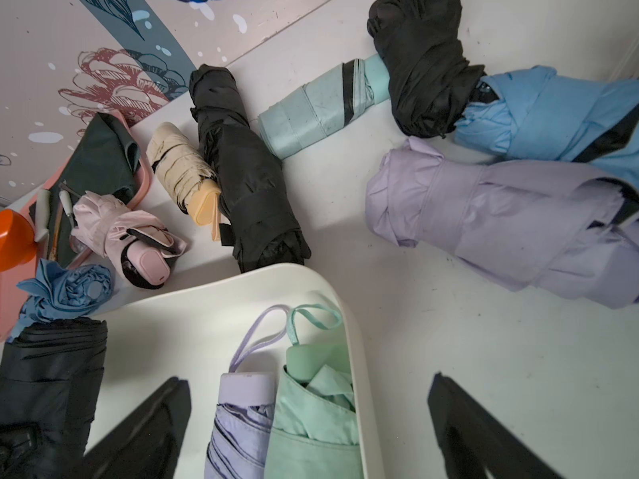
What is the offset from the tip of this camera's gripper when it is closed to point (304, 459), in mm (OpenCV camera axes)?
(-6, 79, 74)

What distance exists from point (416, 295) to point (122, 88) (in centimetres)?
62.1

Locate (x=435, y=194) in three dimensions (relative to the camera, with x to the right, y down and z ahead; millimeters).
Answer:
(86, -32, 205)

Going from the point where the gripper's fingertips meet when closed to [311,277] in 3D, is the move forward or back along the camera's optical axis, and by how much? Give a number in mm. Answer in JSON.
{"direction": "forward", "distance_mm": 99}

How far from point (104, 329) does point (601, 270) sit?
346mm

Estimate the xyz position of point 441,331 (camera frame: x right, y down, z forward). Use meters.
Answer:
(0.096, 0.068, 0.219)

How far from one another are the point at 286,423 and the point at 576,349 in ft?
0.66

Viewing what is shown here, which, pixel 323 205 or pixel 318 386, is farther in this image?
pixel 323 205

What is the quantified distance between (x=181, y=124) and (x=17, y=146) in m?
0.42

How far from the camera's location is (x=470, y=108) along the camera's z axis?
0.23 m

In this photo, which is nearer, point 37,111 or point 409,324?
point 409,324

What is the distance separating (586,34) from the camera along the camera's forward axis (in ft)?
0.84

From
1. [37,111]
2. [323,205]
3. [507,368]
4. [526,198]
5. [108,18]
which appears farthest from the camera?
[37,111]

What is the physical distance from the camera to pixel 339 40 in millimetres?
374

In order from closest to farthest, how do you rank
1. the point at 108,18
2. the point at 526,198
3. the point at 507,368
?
the point at 526,198 < the point at 507,368 < the point at 108,18

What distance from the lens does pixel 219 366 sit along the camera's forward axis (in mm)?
270

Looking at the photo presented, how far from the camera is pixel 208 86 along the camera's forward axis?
1.196ft

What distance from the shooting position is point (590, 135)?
7.13 inches

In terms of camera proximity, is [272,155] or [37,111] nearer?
[272,155]

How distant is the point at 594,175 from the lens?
0.16m

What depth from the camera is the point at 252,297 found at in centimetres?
25.8

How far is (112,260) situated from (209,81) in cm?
25.8

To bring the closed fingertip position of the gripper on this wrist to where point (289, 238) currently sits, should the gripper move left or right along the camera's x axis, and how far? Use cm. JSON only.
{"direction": "left", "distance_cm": 2.3}

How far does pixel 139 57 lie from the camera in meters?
0.46

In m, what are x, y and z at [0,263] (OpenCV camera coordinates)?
(-0.540, 0.038, 0.425)

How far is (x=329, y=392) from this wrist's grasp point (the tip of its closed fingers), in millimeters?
103

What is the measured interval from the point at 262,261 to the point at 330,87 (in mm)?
197
